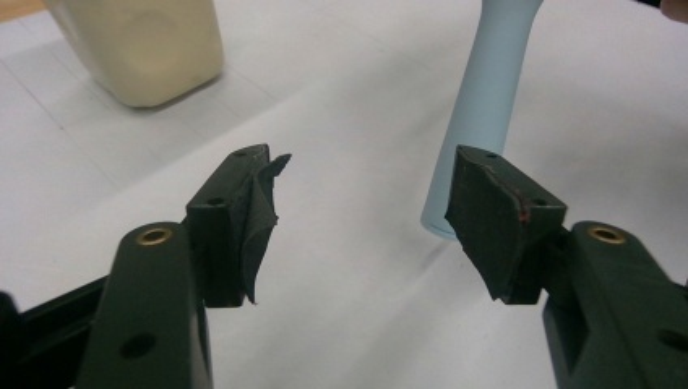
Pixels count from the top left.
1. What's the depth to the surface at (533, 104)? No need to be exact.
28 cm
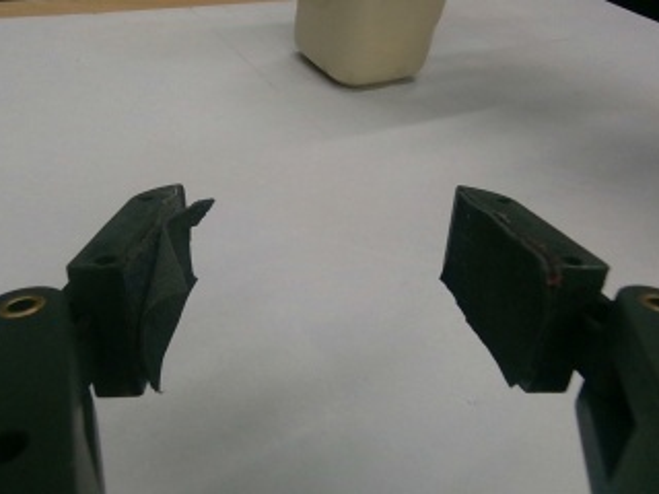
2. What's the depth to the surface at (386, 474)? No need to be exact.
14 cm
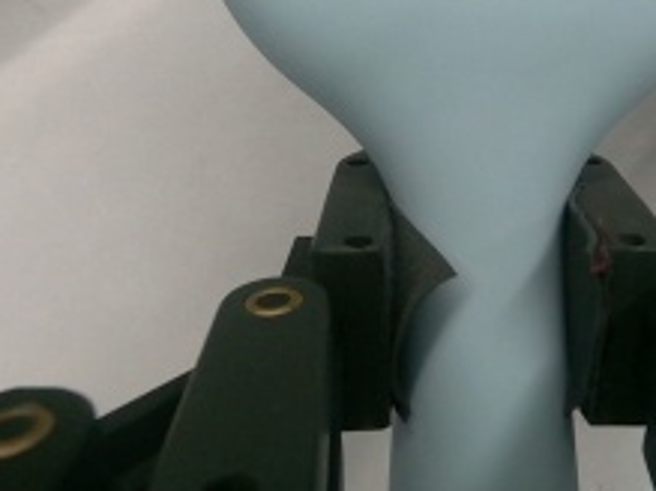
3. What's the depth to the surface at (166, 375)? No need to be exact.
16 cm
